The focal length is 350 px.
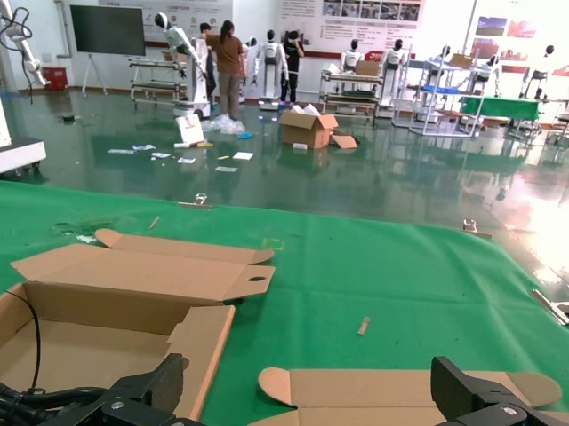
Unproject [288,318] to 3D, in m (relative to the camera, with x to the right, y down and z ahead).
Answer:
(0.003, 0.135, 0.455)

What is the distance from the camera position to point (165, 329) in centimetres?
40.8

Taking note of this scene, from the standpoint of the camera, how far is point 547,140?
497.6cm

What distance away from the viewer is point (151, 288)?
40.9cm

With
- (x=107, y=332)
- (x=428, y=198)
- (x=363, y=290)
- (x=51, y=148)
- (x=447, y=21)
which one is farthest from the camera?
(x=447, y=21)

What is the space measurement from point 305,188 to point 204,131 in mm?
2092

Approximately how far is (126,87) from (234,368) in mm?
6488

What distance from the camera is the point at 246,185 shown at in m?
3.043

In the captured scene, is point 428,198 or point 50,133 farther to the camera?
point 50,133

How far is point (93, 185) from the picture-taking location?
2773 millimetres

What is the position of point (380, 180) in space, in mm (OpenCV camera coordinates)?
(889, -330, 3307)

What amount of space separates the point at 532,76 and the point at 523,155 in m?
1.391

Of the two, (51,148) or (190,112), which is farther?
(190,112)

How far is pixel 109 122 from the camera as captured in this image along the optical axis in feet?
14.861

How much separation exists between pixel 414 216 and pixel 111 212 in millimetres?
2386

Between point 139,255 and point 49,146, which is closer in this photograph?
point 139,255

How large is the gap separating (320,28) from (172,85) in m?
2.486

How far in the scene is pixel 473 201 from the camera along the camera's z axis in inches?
117.06

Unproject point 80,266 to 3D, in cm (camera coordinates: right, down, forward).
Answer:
(-27.5, 6.9, 46.2)

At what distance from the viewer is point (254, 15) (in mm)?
5320

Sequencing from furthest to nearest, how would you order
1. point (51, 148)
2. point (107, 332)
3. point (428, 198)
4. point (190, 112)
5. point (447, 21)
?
point (447, 21), point (190, 112), point (51, 148), point (428, 198), point (107, 332)

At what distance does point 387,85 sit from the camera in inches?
209.75

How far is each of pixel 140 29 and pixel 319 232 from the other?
600.4cm
